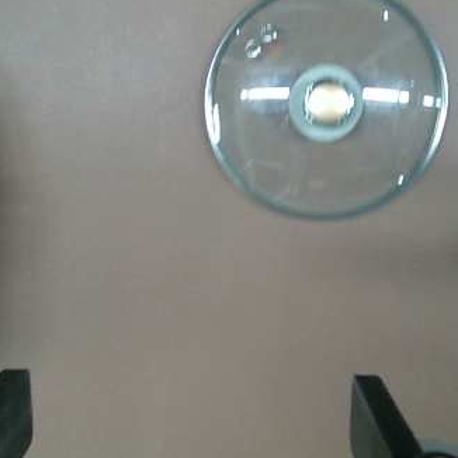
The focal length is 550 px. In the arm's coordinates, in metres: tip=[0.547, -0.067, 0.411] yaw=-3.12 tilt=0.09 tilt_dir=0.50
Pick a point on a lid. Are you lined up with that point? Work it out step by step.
Lid: at (326, 104)
Going straight down, the gripper lands at: (247, 206)
Error right in the image: about 0.081 m
Error up in the image: about 0.104 m
Image right, in the arm's axes = (cos(yaw), sin(yaw)) = (cos(-3.12), sin(-3.12)) = (-1.000, -0.022)
Image up, in the arm's axes = (-sin(yaw), cos(yaw)) = (0.022, -1.000)
Move = error right * image right + error up * image up = 0.081 * (-1.000, -0.022) + 0.104 * (0.022, -1.000) = (-0.079, -0.106) m
Goal = tip + move = (0.547, -0.067) + (-0.079, -0.106) = (0.468, -0.173) m
Length of the move = sqrt((-0.079)^2 + (-0.106)^2) = 0.132 m
Lined up (within 0.02 m)? 0.132 >= 0.02, so no
